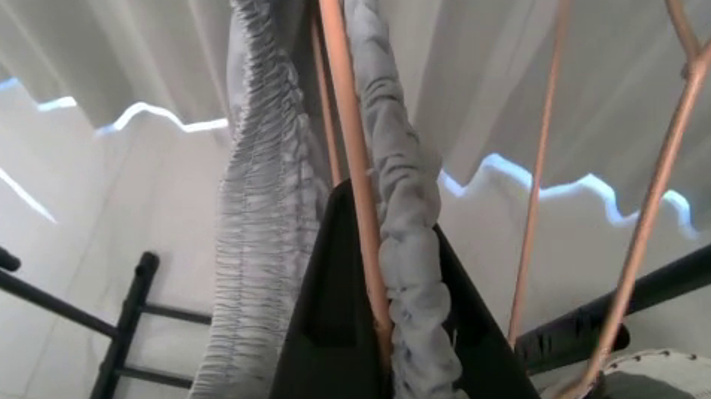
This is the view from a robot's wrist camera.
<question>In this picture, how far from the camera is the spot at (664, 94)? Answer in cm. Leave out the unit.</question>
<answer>94.7</answer>
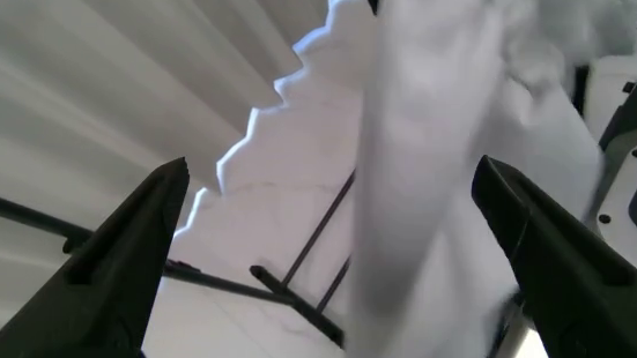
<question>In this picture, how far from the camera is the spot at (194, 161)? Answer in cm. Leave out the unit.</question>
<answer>133.2</answer>
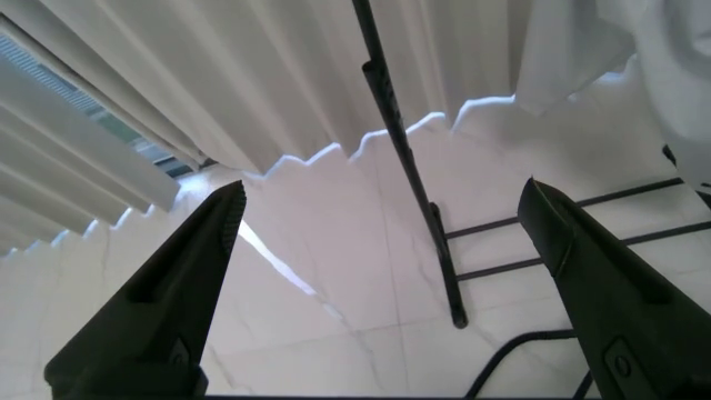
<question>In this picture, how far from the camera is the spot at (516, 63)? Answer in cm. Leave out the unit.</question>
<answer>119.7</answer>
